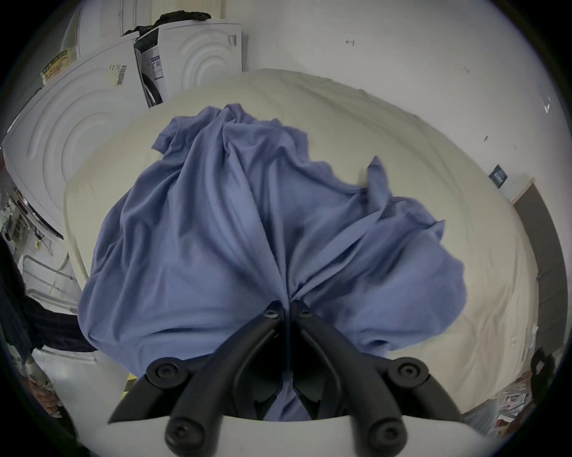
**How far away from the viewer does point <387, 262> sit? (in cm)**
15.0 centimeters

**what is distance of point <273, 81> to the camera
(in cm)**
46.6 centimeters

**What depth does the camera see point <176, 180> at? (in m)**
0.173 meters

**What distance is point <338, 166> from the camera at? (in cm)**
23.1 centimeters

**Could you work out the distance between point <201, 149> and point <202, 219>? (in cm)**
10.0 centimeters

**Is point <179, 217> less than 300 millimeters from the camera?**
yep

